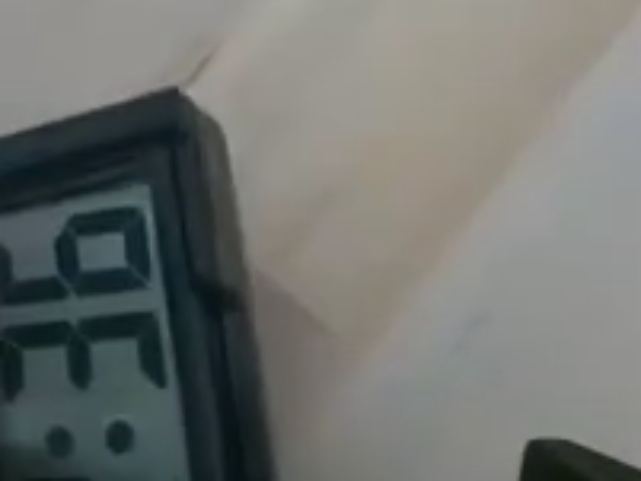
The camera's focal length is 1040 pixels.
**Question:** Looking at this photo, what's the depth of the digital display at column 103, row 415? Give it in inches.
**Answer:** It's roughly 4 in from the lens.

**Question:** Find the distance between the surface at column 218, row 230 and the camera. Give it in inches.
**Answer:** I'd estimate 5 in.

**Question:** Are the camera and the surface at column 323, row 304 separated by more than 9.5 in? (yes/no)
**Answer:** No

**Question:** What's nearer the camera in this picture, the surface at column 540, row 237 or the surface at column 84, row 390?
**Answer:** the surface at column 84, row 390

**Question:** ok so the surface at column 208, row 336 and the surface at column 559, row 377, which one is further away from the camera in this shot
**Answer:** It would be the surface at column 559, row 377.

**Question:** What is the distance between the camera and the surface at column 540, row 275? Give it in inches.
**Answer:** Maybe 5 in.

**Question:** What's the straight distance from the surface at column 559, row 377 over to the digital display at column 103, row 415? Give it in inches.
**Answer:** Roughly 2 in in a straight line.

